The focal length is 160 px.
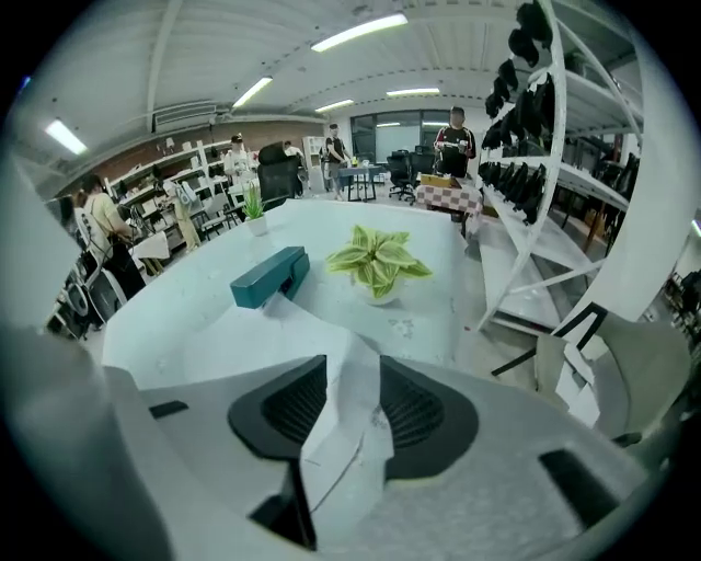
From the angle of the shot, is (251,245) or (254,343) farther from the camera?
(251,245)

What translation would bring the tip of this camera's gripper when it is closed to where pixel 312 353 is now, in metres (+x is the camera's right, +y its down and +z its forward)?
(-0.032, 0.024, 0.043)

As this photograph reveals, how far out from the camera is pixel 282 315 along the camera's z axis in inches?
7.49

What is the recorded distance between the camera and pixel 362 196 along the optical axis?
3734mm

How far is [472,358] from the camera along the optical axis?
31.42 inches

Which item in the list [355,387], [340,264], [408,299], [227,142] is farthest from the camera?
[227,142]

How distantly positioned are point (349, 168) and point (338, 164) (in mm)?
383

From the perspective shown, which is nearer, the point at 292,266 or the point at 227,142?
the point at 292,266

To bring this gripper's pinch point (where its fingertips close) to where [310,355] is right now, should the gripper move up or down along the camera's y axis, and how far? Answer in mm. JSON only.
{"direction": "down", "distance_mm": 27}

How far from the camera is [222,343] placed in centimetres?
15.7

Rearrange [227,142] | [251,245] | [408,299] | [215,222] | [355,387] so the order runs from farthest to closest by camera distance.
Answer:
[227,142], [215,222], [251,245], [408,299], [355,387]

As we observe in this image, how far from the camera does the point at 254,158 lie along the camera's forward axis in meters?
3.309

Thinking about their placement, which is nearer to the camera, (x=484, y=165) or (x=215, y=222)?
(x=484, y=165)

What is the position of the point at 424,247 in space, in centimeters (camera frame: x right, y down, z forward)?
(13.8, -5.2, 29.7)

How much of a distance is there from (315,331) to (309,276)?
3.92 inches

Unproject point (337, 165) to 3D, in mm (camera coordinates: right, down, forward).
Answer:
(-307, -2354, 3190)

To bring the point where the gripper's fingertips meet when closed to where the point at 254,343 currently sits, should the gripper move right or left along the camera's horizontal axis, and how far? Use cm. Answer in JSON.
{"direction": "left", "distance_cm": 10.1}

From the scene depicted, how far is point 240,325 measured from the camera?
0.177 m

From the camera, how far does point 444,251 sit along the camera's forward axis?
28.1 centimetres

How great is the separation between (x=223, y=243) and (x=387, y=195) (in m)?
4.245

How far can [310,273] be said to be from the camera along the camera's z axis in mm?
253

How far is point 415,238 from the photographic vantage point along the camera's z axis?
0.328 m

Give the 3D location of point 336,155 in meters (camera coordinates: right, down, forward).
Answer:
(-0.323, -2.529, 3.033)

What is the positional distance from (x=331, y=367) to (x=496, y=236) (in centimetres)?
237.3

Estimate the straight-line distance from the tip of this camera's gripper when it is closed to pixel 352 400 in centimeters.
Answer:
5.0

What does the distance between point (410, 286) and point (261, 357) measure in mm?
197

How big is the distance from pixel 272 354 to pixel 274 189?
160.9cm
